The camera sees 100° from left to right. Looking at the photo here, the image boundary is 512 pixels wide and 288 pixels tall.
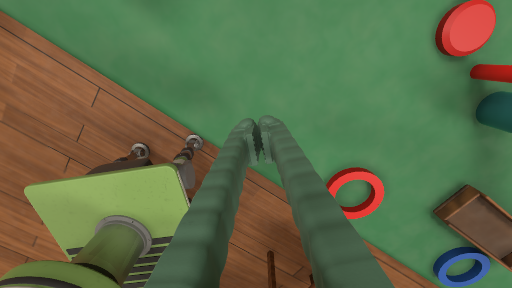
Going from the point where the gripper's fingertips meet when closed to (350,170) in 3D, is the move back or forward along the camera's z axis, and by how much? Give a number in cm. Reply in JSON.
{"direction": "forward", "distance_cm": 15.8}

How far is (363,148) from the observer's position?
385 mm

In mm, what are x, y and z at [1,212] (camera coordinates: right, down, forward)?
(-1633, 440, 1394)

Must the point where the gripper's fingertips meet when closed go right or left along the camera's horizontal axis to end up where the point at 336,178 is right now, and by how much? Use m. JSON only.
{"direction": "right", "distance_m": 0.143}

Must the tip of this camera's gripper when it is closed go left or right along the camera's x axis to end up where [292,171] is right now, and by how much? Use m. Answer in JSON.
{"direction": "right", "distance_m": 0.018}

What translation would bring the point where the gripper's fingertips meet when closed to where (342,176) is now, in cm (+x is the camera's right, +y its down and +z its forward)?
(15.1, 6.6, 15.5)

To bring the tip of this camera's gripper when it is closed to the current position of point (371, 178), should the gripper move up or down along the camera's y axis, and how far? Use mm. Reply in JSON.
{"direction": "down", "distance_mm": 70}

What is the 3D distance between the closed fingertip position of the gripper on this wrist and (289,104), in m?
0.145

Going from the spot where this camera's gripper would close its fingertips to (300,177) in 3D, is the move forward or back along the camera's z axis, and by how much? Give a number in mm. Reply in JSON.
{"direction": "back", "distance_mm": 115}

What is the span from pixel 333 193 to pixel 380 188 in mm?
85

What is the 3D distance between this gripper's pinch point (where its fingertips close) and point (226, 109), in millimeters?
147

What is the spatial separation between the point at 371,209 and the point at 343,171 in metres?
0.098

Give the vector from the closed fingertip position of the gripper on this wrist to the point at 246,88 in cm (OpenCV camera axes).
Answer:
(-1.9, -8.1, 11.5)

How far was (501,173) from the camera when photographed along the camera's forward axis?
0.400m

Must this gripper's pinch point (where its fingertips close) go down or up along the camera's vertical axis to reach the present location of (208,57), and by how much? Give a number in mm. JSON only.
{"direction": "up", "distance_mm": 124}

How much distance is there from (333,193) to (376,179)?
3.11 inches

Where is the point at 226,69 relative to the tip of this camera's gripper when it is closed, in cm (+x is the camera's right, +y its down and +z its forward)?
(-4.9, -10.8, 10.4)

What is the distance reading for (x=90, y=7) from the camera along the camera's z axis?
0.308 metres

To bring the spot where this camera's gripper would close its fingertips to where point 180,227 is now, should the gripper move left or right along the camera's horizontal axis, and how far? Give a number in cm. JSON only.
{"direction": "left", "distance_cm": 3.7}

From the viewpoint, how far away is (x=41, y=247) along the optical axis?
1.505 meters
